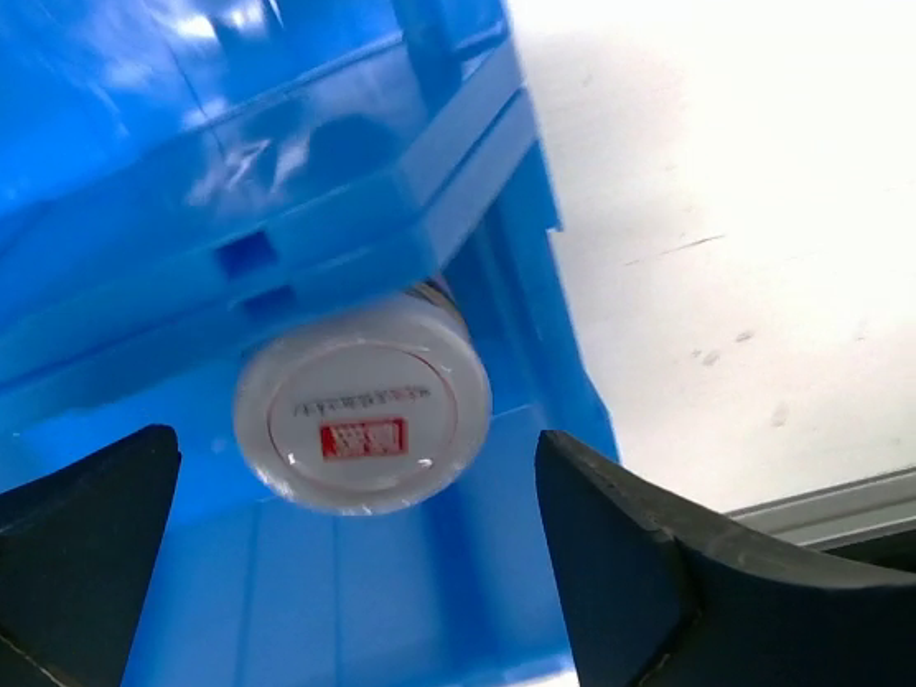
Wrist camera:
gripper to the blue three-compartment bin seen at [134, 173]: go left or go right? left
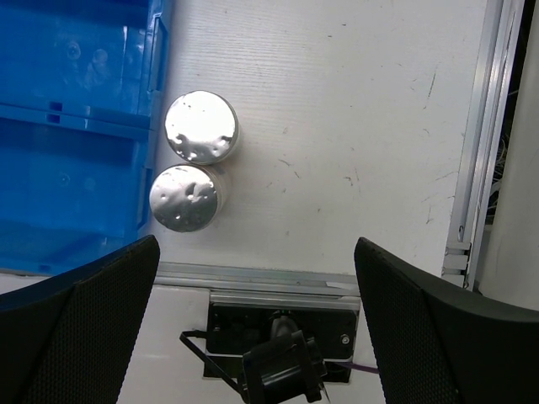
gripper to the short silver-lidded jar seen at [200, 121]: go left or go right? left
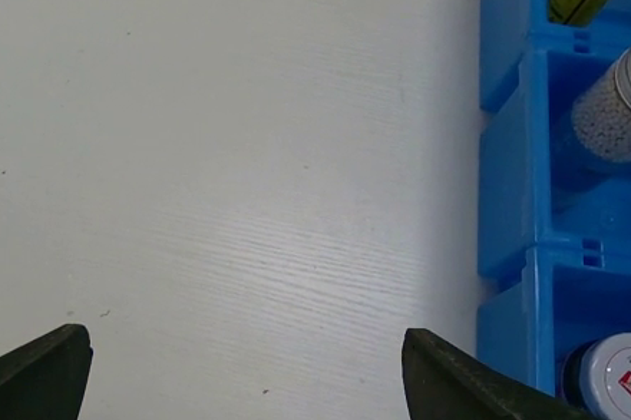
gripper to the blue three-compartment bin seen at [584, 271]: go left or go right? right
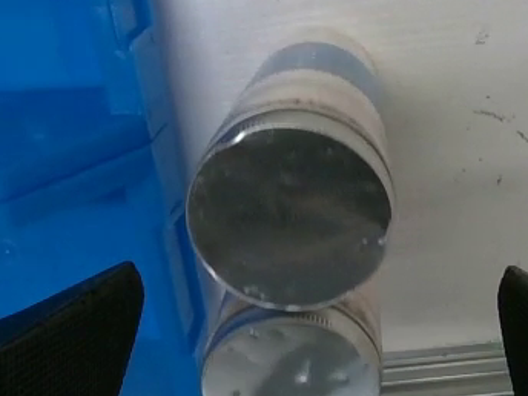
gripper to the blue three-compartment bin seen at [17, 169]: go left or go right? left
